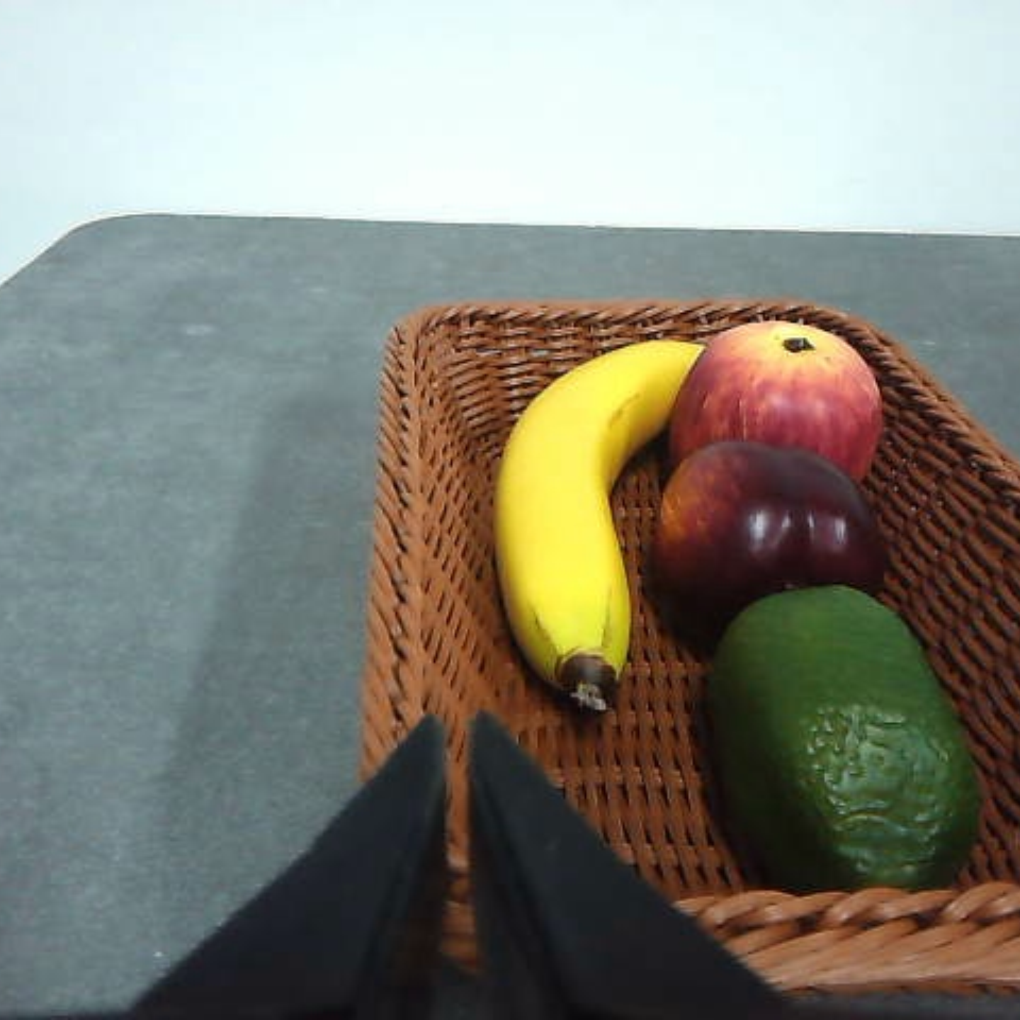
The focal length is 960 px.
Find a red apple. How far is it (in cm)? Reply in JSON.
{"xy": [783, 392], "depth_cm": 31.4}
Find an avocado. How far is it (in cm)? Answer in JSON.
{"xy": [844, 740], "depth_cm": 20.8}
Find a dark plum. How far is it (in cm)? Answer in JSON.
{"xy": [761, 521], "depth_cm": 26.9}
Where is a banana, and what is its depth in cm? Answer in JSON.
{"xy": [568, 513], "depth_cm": 29.1}
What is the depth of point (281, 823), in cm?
25.1
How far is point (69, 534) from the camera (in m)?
0.36
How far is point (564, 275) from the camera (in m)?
0.61
